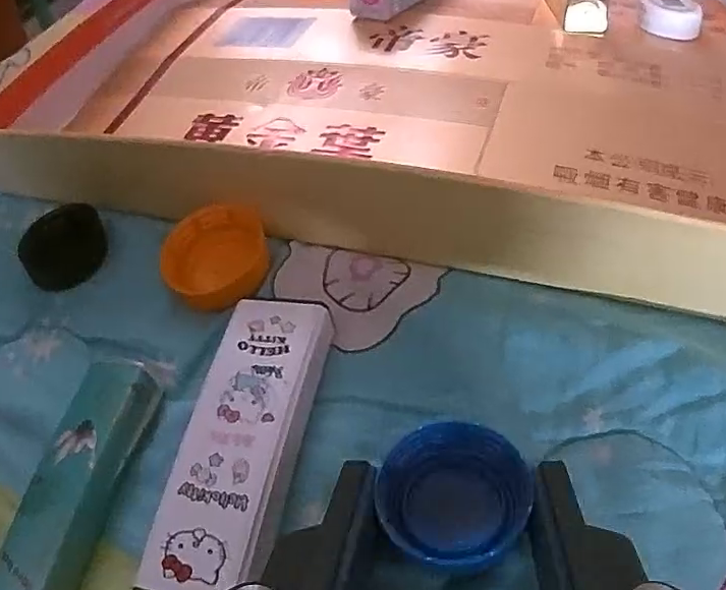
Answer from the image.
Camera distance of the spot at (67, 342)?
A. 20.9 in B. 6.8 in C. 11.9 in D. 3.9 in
B.
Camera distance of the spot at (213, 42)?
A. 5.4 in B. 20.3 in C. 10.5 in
C.
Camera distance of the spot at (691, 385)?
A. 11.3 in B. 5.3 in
B.
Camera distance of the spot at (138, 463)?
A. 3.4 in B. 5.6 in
B.
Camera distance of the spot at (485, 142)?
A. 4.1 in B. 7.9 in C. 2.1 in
B.
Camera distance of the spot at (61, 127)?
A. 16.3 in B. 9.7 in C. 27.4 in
B.
